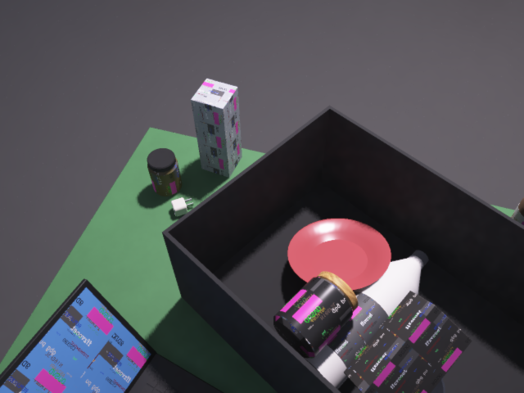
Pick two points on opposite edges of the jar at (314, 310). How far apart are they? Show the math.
True size ≈ 8.3 cm
Edge pixels: (296, 293), (336, 332)
Apparent size = √((336 − 296)² + (332 − 293)²) = 56 px
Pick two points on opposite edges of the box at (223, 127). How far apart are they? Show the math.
True size ≈ 9.2 cm
Edge pixels: (196, 129), (239, 126)
Apparent size = √((239 − 196)² + (129 − 126)²) = 43 px
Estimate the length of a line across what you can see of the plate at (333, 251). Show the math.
True size ≈ 18.7 cm
Edge pixels: (289, 244), (390, 261)
Apparent size = √((390 − 289)² + (261 − 244)²) = 102 px
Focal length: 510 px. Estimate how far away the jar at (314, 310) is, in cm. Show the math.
Distance from the camera = focal length × true size / apparent size = 510 × 8.3 / 56 = 75.6 cm
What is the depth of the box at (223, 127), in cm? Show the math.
Distance from the camera = focal length × true size / apparent size = 510 × 9.2 / 43 = 109.1 cm
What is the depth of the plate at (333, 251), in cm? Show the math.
Distance from the camera = focal length × true size / apparent size = 510 × 18.7 / 102 = 93.5 cm
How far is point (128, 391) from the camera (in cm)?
84.6
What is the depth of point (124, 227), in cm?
106.3
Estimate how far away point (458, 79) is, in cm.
226.5
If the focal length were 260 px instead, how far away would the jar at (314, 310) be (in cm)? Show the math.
Distance from the camera = focal length × true size / apparent size = 260 × 8.3 / 56 = 38.5 cm
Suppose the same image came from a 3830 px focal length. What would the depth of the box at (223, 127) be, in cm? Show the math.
Distance from the camera = focal length × true size / apparent size = 3830 × 9.2 / 43 = 819.4 cm
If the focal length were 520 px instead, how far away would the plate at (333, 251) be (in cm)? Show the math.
Distance from the camera = focal length × true size / apparent size = 520 × 18.7 / 102 = 95.3 cm
